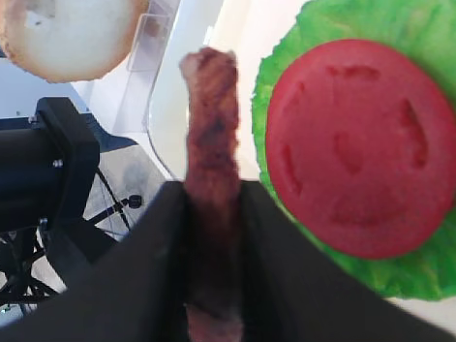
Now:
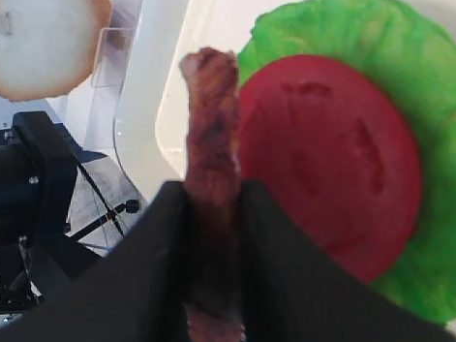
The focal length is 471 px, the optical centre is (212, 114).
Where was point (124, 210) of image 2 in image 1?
[127, 205]
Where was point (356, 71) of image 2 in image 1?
[403, 55]
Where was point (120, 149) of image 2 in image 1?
[152, 132]
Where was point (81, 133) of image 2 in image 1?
[109, 117]
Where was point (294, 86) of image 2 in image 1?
[340, 69]
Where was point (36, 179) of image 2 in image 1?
[60, 162]
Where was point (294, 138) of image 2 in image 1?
[337, 118]
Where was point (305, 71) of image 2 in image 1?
[351, 54]
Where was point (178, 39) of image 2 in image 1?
[215, 26]
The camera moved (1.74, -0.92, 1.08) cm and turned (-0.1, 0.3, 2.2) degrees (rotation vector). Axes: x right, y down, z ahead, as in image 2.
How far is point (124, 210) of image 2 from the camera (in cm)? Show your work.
In image 1: (127, 205)
Lens distortion: small
With the camera's turn undone = (127, 205) rotated by (0.1, -0.3, -2.2) degrees = (128, 207)
Disparity in x = 128 − 124 = 4 px, too small to triangulate
Estimated depth ≈ 207.7 cm
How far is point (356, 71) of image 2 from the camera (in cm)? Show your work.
In image 1: (403, 55)
Lens distortion: small
With the camera's turn undone = (403, 55) rotated by (0.1, -0.3, -2.2) degrees = (398, 47)
Disparity in x = 398 − 356 = 42 px
Pixels from centre = 398 − 212 = 186 px
Depth = (focal length × move right − pixels from centre × move ahead) ÷ disparity = (471 × 1.74 − 186 × 1.08) ÷ 42 = (819.54 − 200.88) ÷ 42 = 618.66 ÷ 42 = 14.7 cm
